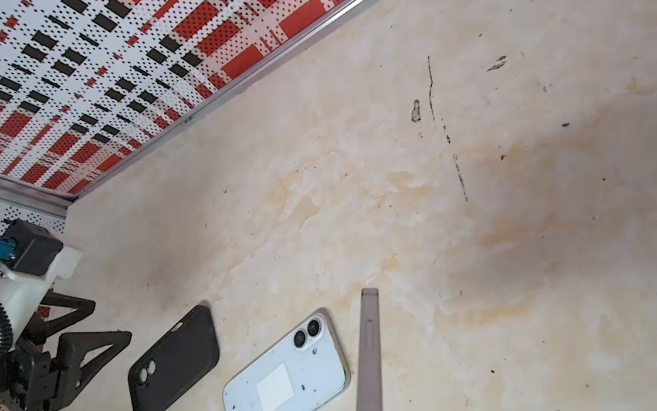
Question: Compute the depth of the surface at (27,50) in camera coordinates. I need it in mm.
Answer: The camera is 575 millimetres from the surface at (27,50).

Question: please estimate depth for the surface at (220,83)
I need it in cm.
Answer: The camera is 64.6 centimetres from the surface at (220,83).

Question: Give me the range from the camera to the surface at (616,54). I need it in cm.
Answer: I'd estimate 27.4 centimetres.

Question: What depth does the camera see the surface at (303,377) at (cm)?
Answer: About 33.9 centimetres from the camera.

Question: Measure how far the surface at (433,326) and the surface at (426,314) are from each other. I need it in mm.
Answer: ~10 millimetres

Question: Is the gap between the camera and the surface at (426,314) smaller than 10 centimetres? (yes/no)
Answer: No

